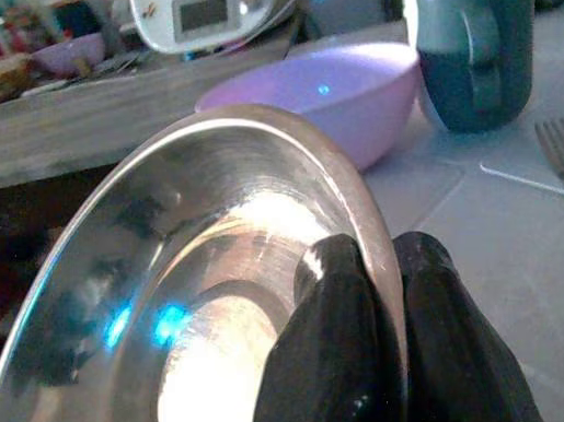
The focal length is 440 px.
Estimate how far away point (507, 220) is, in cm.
20.8
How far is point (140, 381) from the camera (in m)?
0.154
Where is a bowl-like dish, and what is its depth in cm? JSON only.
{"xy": [158, 306], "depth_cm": 16.1}
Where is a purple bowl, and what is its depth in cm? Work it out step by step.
Location: (58, 57)
Edge pixels: (42, 66), (104, 48)
Apparent size = sqrt((104 - 42)^2 + (66 - 48)^2) = 65 px
Actual size: about 12.4 cm
Depth = focal length * actual size / apparent size = 440 * 12.4 / 65 = 83.9 cm
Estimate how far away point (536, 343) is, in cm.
15.2
